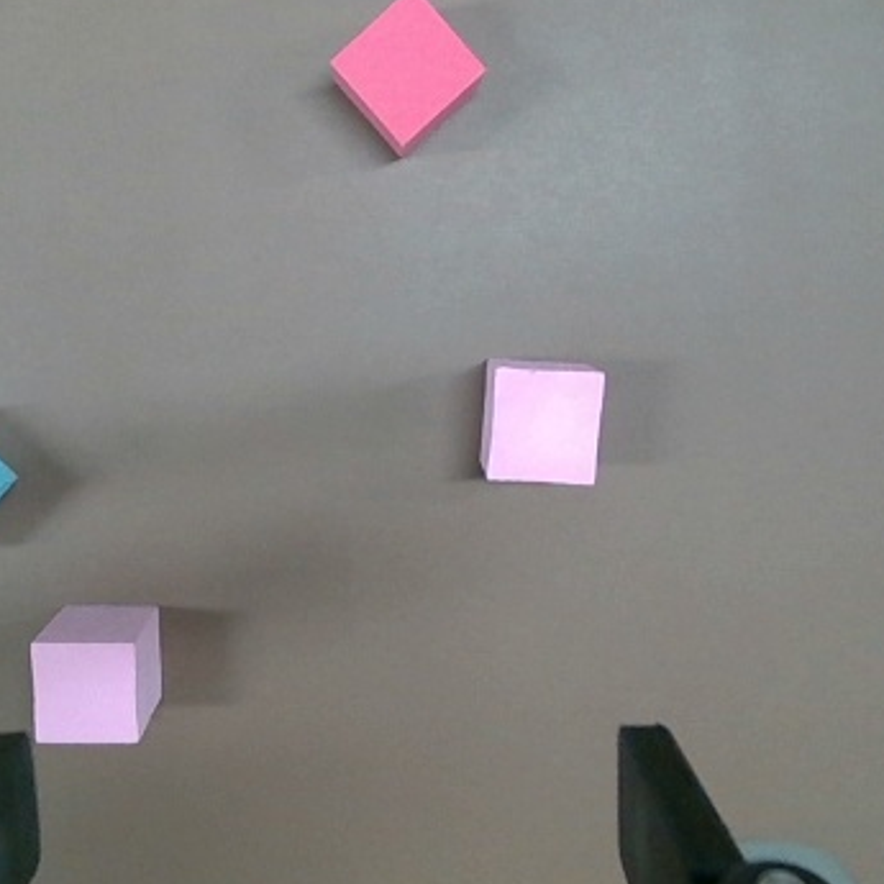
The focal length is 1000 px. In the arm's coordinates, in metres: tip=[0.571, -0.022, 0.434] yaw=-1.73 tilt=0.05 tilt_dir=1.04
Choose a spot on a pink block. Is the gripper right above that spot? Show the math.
Pink block: pixel (96, 670)
Where the gripper would land: (403, 408)
Gap right in the picture ~ -0.171 m
Gap up in the picture ~ -0.139 m
Picture right, in the arm's axes = (cos(yaw), sin(yaw)) = (cos(-1.73), sin(-1.73)) = (-0.159, -0.987)
Picture up, in the arm's axes = (-sin(yaw), cos(yaw)) = (0.987, -0.159)
Move = gap right * picture right + gap up * picture up = -0.171 * (-0.159, -0.987) + (-0.139) * (0.987, -0.159) = (-0.110, 0.191) m
Goal = tip + move = (0.571, -0.022) + (-0.110, 0.191) = (0.461, 0.169) m
Distance to move = sqrt((-0.110)**2 + 0.191**2) = 0.220 m
Lined up (within 0.02 m)? 0.220 >= 0.02, so no
